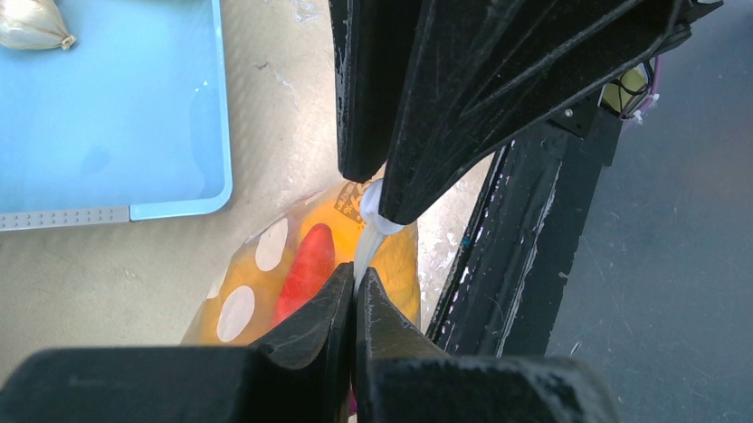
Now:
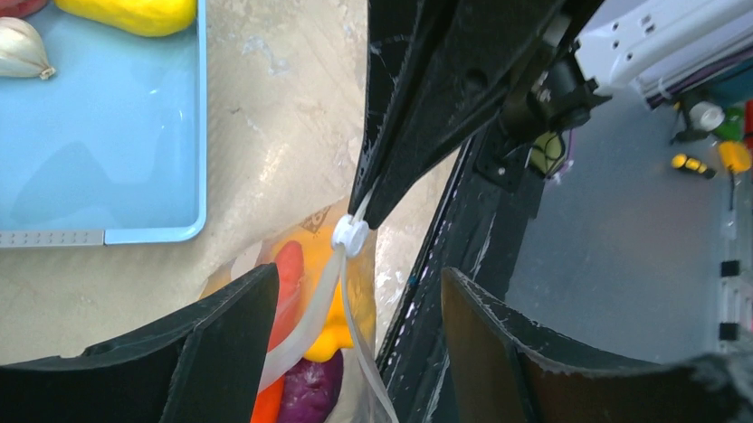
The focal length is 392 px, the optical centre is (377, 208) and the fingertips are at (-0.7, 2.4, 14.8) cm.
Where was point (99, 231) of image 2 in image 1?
[124, 208]
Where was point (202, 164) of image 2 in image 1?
[224, 130]
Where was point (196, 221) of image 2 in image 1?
[222, 192]
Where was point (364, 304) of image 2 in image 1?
[405, 284]
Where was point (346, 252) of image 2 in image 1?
[377, 227]
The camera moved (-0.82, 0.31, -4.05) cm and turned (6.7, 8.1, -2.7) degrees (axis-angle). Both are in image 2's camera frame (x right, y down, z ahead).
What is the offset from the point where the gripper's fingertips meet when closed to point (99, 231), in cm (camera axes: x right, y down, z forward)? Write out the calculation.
Match in image 1: (124, 208)
Lens distortion: small
With the camera's turn undone = (124, 208) rotated by (-6.7, -8.1, 2.7) degrees = (34, 242)
Disparity in x = 34 − 99 = -65 px
Pixels from centre = 34 − 377 = -343 px
Depth = (focal length × move right − pixels from centre × move ahead) / disparity = (392 × (-0.82) − (-343) × (-4.05)) / (-65) = (-321.44 − 1389.15) / (-65) = -1710.59 / (-65) = 26.3 cm
Right of the camera ≈ -19.0 cm
Down from the camera ≈ 1.6 cm
From the fingertips = (right, down, depth) − fingertips = (-19.0, 1.6, 26.3) − (-0.7, 2.4, 14.8) = (-18.3, -0.8, 11.5) cm
Between the fingers? no
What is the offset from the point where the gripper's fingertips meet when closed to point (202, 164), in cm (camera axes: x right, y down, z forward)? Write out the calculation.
Match in image 1: (224, 130)
Lens distortion: small
With the camera's turn undone = (224, 130) rotated by (-6.7, -8.1, 2.7) degrees = (163, 164)
Disparity in x = 163 − 202 = -39 px
Pixels from centre = 163 − 377 = -214 px
Depth = (focal length × move right − pixels from centre × move ahead) / disparity = (392 × (-0.82) − (-214) × (-4.05)) / (-39) = (-321.44 − 866.7) / (-39) = -1188.14 / (-39) = 30.5 cm
Right of the camera ≈ -13.8 cm
Down from the camera ≈ -3.5 cm
From the fingertips = (right, down, depth) − fingertips = (-13.8, -3.5, 30.5) − (-0.7, 2.4, 14.8) = (-13.1, -5.9, 15.7) cm
Between the fingers? no
